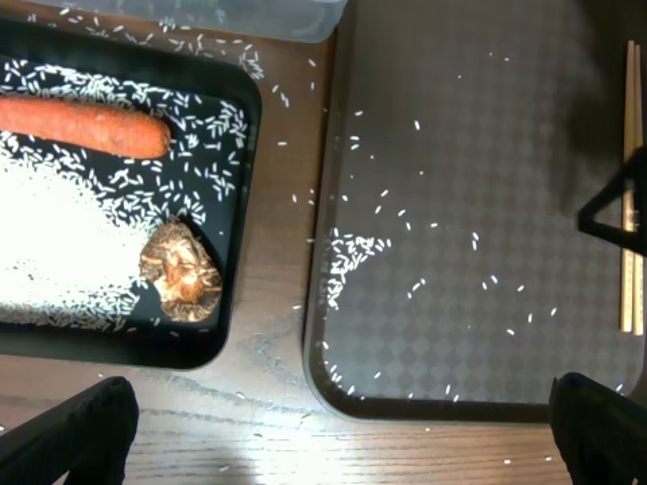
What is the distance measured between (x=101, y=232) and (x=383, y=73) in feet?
0.737

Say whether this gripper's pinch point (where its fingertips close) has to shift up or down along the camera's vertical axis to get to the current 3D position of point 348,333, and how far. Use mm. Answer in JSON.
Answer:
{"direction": "down", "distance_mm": 31}

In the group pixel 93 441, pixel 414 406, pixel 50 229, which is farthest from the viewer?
pixel 414 406

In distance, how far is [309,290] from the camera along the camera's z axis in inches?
12.30

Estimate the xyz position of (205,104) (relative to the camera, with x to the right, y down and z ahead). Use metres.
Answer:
(-0.080, -0.094, 0.303)

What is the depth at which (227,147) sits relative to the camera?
0.305 metres

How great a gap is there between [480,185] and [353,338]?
0.151m

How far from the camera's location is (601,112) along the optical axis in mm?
345

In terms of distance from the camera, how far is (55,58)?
11.37 inches

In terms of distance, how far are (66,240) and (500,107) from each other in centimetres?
32.4

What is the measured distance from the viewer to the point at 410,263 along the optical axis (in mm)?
321

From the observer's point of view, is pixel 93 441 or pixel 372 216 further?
pixel 372 216

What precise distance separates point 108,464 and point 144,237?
0.747ft

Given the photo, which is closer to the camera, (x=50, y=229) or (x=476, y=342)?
(x=50, y=229)

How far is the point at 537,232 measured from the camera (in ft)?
1.100

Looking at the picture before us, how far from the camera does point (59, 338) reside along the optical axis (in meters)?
0.286

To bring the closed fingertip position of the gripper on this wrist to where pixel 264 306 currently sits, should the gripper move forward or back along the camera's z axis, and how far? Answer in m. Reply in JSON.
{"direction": "forward", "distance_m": 0.214}

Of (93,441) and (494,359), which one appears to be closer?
(93,441)

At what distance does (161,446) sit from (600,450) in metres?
0.290

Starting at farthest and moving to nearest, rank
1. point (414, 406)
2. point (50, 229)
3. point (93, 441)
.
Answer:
point (414, 406), point (50, 229), point (93, 441)

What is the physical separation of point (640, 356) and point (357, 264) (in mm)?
252

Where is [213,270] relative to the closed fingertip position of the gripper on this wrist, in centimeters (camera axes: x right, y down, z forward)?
(-7.3, -1.6, 18.7)

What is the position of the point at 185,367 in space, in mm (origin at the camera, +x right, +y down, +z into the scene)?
(-90, 81, 289)

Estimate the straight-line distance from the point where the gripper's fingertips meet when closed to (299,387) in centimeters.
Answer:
22.8

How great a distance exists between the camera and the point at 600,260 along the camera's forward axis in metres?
0.343

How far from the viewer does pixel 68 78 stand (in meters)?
0.291

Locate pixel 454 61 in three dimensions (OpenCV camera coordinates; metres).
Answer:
(0.100, -0.138, 0.328)
